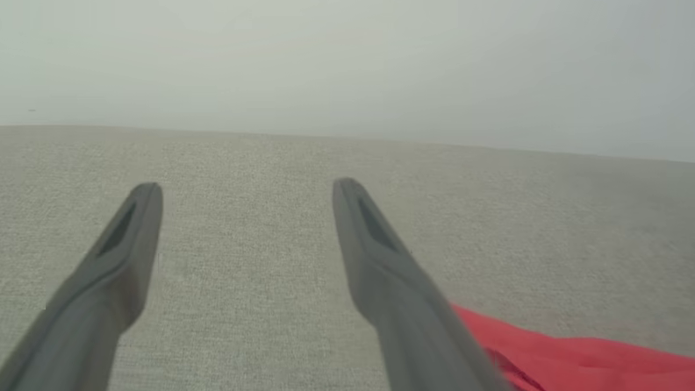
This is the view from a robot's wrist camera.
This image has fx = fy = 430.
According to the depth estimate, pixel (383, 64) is 64.0 cm from the camera.
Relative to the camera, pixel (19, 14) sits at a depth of 51.6 cm.
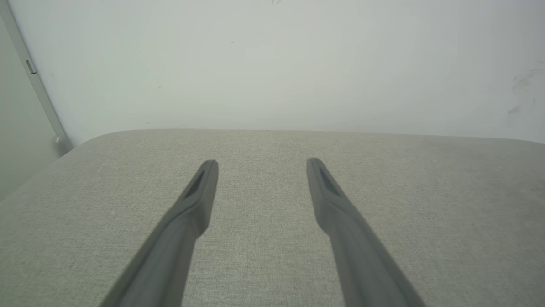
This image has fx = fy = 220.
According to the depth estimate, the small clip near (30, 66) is 58.3 cm from the camera.
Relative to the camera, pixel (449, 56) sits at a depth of 57.7 cm.
